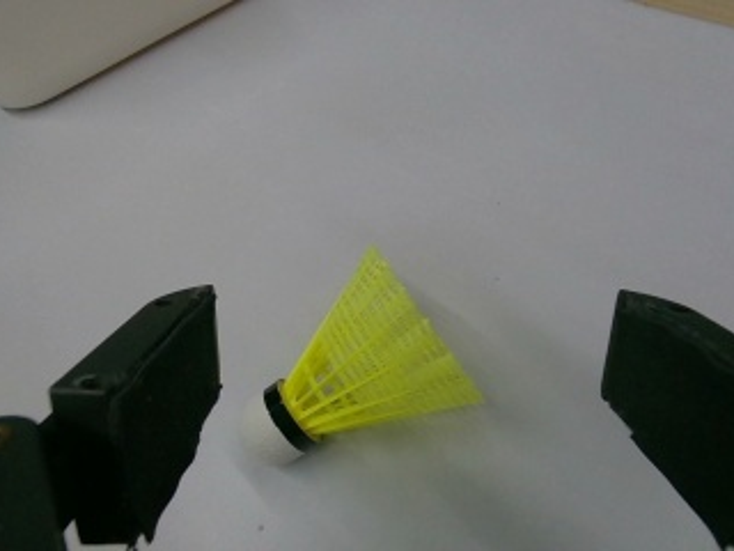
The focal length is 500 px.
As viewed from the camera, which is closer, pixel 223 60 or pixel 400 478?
pixel 400 478

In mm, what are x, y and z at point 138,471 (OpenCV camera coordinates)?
(-31, 27, 67)

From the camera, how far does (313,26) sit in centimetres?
36.1

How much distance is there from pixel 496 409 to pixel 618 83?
20.9 centimetres

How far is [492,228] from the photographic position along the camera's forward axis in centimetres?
23.0

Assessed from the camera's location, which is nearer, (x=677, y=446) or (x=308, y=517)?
(x=677, y=446)

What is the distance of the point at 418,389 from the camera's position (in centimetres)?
15.5

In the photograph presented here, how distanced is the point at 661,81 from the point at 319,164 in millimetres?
195

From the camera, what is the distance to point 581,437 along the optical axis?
0.17m

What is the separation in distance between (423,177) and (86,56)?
9.98 inches

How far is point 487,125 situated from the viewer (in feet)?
0.90

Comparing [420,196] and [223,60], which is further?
[223,60]

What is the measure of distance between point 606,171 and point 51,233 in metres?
0.29

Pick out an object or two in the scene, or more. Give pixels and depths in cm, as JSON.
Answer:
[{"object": "shuttlecock", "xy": [363, 368], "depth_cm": 15.6}]

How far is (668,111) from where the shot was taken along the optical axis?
26.2 cm

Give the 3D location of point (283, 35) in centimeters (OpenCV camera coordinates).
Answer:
(-6.0, -17.3, 35.7)

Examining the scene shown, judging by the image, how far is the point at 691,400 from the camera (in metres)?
0.08

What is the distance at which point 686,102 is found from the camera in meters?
0.26
